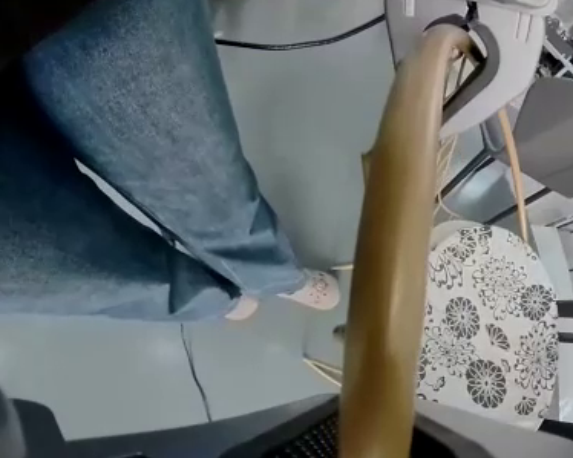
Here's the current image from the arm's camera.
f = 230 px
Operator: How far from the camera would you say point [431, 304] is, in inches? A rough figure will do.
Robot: 11 in
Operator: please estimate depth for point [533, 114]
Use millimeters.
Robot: 334 mm
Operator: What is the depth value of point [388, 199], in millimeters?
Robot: 60 mm
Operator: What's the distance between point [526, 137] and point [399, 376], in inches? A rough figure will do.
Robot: 30 in
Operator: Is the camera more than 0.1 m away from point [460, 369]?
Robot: yes
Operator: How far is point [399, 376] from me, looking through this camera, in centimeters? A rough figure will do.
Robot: 5 cm
